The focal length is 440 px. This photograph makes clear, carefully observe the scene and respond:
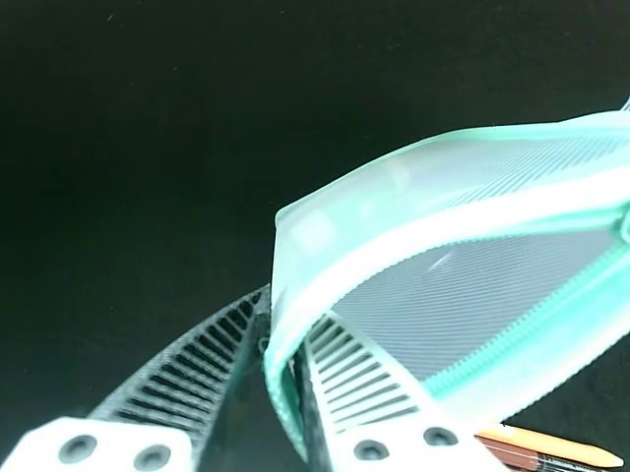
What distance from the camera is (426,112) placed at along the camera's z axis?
0.333 metres

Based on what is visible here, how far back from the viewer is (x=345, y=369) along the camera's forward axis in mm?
99

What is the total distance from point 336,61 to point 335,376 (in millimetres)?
302

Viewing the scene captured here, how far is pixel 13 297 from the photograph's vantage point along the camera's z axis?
0.328 metres

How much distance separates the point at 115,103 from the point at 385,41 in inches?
8.62

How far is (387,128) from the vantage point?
33.2 cm

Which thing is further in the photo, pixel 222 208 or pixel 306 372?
pixel 222 208

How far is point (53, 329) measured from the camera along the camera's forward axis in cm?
32.1

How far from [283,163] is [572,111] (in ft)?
0.706

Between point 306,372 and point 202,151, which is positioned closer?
point 306,372

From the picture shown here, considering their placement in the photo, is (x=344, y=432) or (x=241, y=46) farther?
(x=241, y=46)

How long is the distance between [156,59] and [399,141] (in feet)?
0.679

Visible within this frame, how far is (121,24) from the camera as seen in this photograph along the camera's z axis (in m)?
0.372

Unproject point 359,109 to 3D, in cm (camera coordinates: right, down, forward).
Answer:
(3.4, -9.7, 33.7)

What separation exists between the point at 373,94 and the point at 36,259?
0.922ft

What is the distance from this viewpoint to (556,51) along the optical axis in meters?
0.338

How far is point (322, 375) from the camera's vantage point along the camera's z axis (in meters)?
0.099

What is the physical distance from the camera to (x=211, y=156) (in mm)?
336

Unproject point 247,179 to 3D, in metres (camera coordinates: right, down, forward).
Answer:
(-0.050, -0.043, 0.330)

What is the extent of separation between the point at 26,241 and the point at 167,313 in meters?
0.126

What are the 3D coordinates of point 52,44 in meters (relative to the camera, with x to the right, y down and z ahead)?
(-0.220, -0.162, 0.374)
